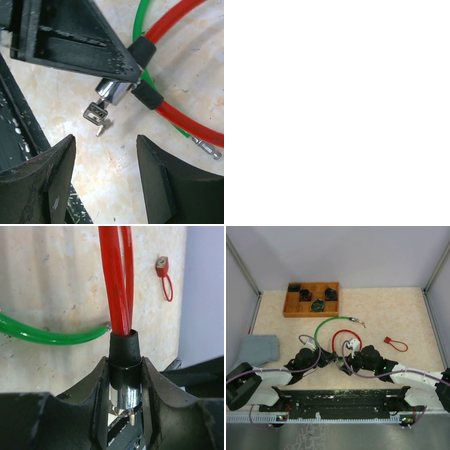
The point at (41, 435) is at a depth of 4 centimeters.
The range from the camera to the point at (112, 362) is 13 centimeters.
The z-distance from the camera to the point at (37, 381) is 17 centimeters.
